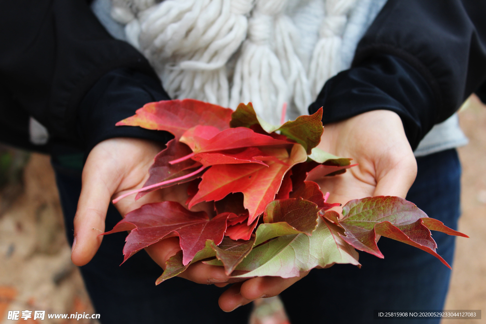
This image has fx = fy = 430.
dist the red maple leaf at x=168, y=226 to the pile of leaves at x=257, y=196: 60 millimetres
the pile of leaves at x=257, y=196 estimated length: 234 millimetres
